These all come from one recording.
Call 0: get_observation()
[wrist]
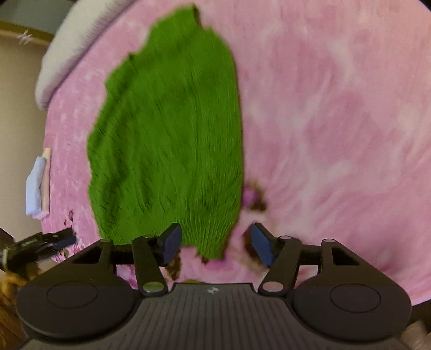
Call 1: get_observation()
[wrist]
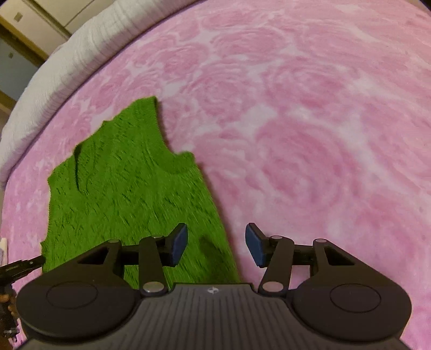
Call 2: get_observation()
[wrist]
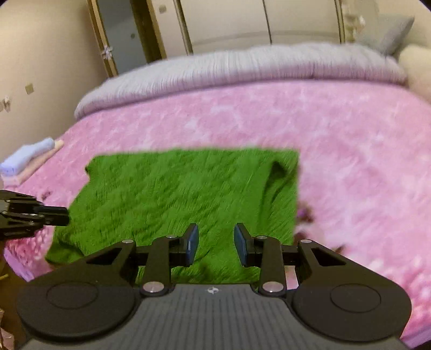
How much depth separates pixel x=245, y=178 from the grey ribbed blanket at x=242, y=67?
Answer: Approx. 525 millimetres
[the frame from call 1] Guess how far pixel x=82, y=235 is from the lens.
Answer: Approx. 279 millimetres
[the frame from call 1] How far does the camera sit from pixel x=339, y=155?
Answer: Approx. 187 millimetres
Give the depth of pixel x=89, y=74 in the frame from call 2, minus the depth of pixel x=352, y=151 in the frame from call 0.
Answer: 1626 millimetres
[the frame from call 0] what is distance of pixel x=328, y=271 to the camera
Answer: Approx. 61 millimetres
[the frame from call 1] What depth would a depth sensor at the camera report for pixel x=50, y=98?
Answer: Approx. 503 millimetres
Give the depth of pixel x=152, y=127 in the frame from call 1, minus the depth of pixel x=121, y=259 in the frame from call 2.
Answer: 218 millimetres
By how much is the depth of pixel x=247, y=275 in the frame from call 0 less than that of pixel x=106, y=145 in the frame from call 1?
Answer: 54 millimetres
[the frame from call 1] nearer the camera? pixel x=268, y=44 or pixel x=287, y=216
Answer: Pixel x=287, y=216
